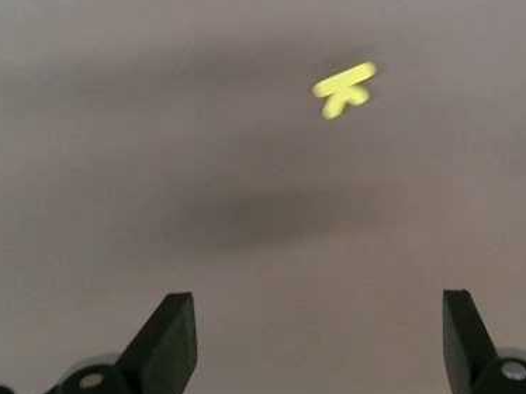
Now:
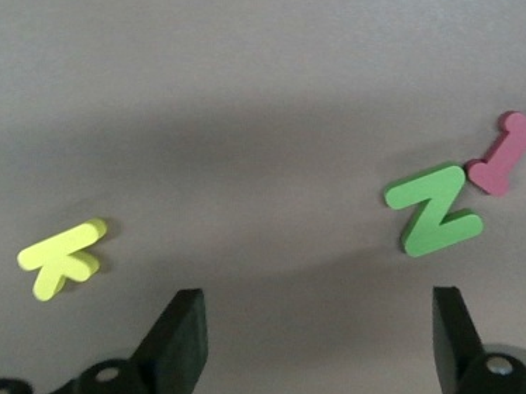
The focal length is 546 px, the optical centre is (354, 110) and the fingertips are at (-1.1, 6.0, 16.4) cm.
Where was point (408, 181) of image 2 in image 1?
out of view
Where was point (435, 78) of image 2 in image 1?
out of view
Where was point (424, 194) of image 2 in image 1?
out of view
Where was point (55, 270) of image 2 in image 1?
[342, 97]
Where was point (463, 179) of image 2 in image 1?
out of view
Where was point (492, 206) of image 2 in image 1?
out of view
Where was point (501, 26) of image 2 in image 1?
out of view
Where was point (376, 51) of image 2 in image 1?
out of view
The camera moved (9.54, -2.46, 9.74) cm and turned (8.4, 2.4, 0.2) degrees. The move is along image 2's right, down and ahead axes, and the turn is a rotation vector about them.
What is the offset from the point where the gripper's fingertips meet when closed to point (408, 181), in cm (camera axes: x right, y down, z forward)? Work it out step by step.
Same point in image 1: out of view, so can't triangulate
Estimated depth ≈ 20.8 cm
Right of the camera = (x − centre x) × depth / focal length = (408 − 354) × 20.8 / 546 = 2.1 cm
Down from the camera = (y − centre y) × depth / focal length = (181 − 110) × 20.8 / 546 = 2.7 cm
Offset = (right, down, depth) − fingertips = (2.1, 2.7, 20.8) − (-1.1, 6.0, 16.4) = (3.2, -3.3, 4.4) cm
Between the fingers? no
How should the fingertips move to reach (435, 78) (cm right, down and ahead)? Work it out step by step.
Same point in image 1: out of view, so can't triangulate
Estimated depth ≈ 21.1 cm
Right of the camera = (x − centre x) × depth / focal length = (435 − 354) × 21.1 / 546 = 3.1 cm
Down from the camera = (y − centre y) × depth / focal length = (78 − 110) × 21.1 / 546 = -1.2 cm
Offset = (right, down, depth) − fingertips = (3.1, -1.2, 21.1) − (-1.1, 6.0, 16.4) = (4.2, -7.2, 4.7) cm
Between the fingers? no
